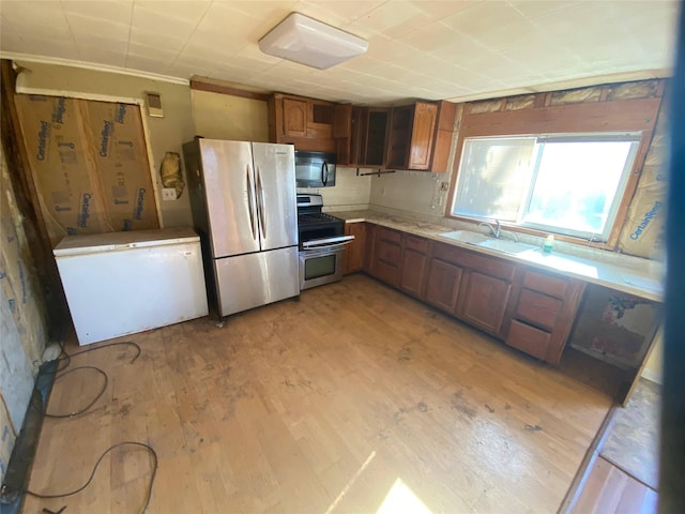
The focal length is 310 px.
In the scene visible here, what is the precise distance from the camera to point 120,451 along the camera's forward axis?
1768 millimetres

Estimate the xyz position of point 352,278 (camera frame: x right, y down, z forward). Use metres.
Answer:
(0.14, 0.29, 4.14)

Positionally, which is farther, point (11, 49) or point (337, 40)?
point (11, 49)

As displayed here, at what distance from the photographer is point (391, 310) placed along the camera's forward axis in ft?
11.0

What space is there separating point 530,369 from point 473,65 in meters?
2.37

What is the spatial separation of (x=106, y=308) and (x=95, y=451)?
1.20m

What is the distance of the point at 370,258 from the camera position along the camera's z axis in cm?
405

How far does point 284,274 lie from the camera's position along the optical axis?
332cm

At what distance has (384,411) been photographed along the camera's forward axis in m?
2.08

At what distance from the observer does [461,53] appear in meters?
2.00

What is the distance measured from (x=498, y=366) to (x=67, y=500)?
282 cm

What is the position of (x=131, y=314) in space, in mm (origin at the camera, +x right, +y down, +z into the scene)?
(-1833, 497, 2699)

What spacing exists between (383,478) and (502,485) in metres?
0.63

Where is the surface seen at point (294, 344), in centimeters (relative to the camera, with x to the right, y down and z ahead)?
(-42, 77, 273)

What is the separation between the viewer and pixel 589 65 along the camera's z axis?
2076mm

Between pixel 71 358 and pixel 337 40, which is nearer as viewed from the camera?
pixel 337 40

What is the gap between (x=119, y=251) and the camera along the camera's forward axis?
8.32ft

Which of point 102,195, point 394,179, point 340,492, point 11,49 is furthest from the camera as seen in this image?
point 394,179

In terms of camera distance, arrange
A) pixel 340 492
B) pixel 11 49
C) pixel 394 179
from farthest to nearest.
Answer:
pixel 394 179, pixel 11 49, pixel 340 492

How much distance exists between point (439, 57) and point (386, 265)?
2259 mm

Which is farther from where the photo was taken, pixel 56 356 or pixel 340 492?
pixel 56 356

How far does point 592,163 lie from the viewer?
2586 mm

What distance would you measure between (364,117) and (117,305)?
322 centimetres
